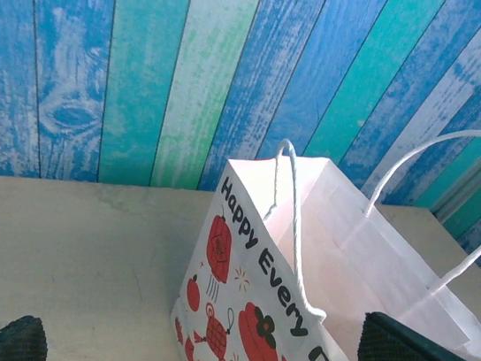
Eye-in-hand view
> Forward gap along the gripper's axis between gripper tips and the bag seen at (265, 360)?
A. 10.4 cm
B. 19.5 cm
C. 36.4 cm
A
> How should I move — left/right, up/down — so the gripper aims at the bag seen at (265, 360)?
A. right by 4.7 cm, then down by 13.6 cm
B. left by 4.7 cm, then down by 13.6 cm
C. right by 4.7 cm, then up by 13.6 cm
D. left by 4.7 cm, then up by 13.6 cm
A
